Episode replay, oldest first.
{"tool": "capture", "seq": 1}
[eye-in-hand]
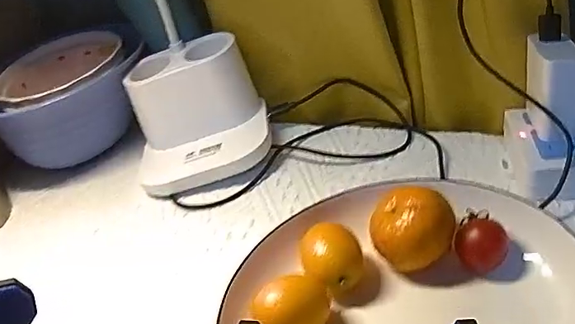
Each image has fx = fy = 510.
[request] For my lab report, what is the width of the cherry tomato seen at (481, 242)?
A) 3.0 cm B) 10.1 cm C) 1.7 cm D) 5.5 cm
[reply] A) 3.0 cm
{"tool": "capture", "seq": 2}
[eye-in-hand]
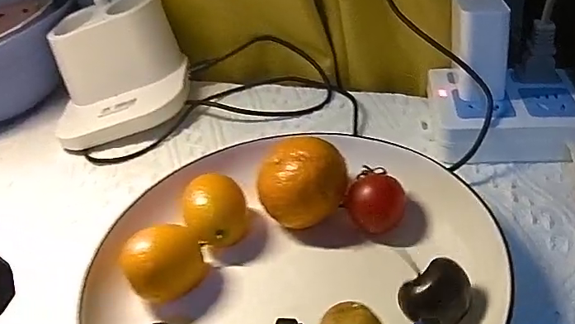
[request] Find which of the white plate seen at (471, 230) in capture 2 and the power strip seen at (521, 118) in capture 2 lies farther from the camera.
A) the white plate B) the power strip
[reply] B) the power strip
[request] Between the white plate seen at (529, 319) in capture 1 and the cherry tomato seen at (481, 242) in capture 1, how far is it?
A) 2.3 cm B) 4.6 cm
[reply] B) 4.6 cm
